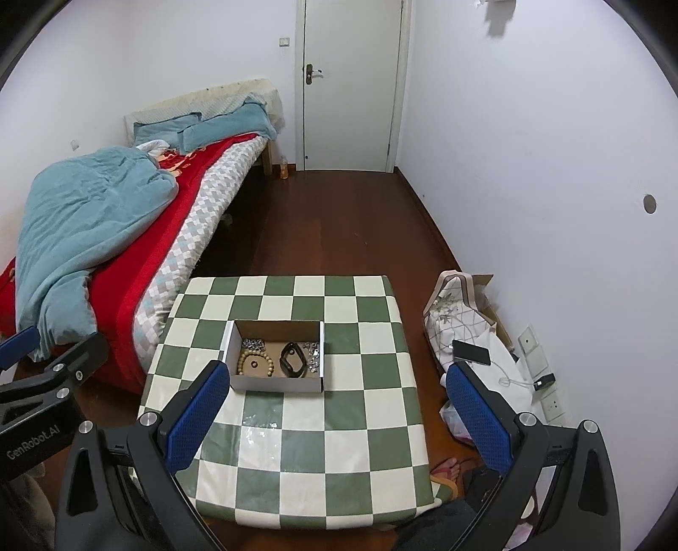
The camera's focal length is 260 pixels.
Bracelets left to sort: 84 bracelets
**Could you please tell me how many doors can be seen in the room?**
One door.

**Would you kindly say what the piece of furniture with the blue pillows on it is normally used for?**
Sleeping and resting.

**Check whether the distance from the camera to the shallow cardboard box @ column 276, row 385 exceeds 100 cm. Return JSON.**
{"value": false}

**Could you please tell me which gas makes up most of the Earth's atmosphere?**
Nitrogen makes up most of the Earth's atmosphere.

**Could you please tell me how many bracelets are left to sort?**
There are 84 bracelets left to sort.

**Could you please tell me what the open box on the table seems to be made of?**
It seems to be made of cardboard.

